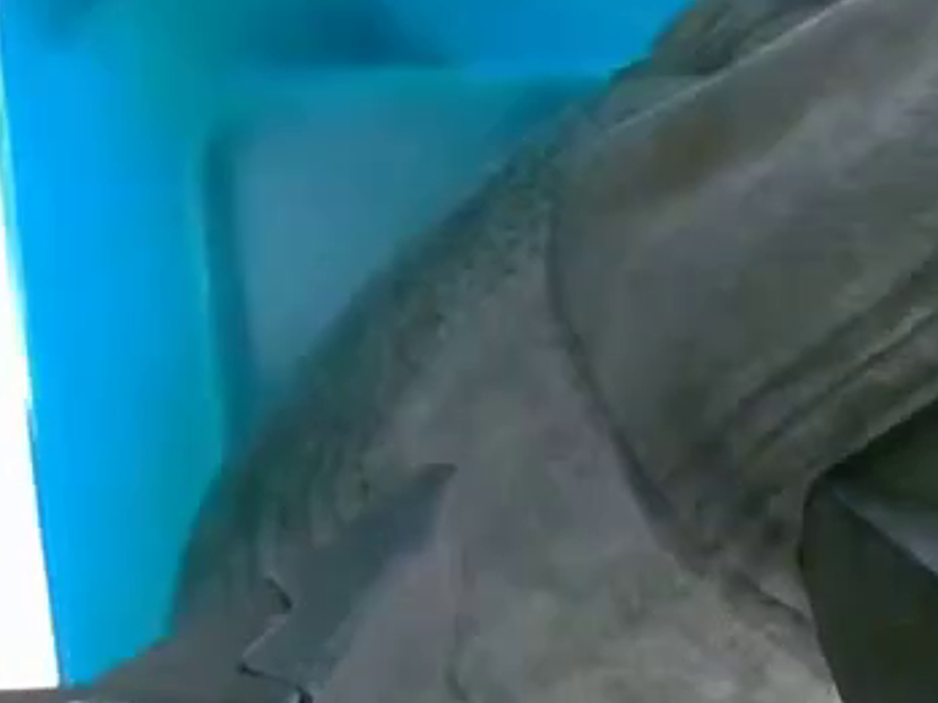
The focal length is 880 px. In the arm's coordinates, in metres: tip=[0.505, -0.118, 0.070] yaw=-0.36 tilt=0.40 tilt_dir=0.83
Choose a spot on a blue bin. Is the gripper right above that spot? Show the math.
Blue bin: at (281, 55)
Spot straight below the gripper: (557, 459)
Gap right in the image ≈ -0.057 m
Gap up in the image ≈ 0.079 m
Image right, in the arm's axes = (cos(yaw), sin(yaw)) = (cos(-0.36), sin(-0.36)) = (0.936, -0.352)
Image up, in the arm's axes = (-sin(yaw), cos(yaw)) = (0.352, 0.936)
Move = gap right * image right + gap up * image up = -0.057 * (0.936, -0.352) + 0.079 * (0.352, 0.936) = (-0.026, 0.094) m
Target = tip + move = (0.505, -0.118) + (-0.026, 0.094) = (0.479, -0.024) m
Length of the move = sqrt((-0.026)^2 + 0.094^2) = 0.098 m
Lined up (within 0.02 m)? 0.098 >= 0.02, so no
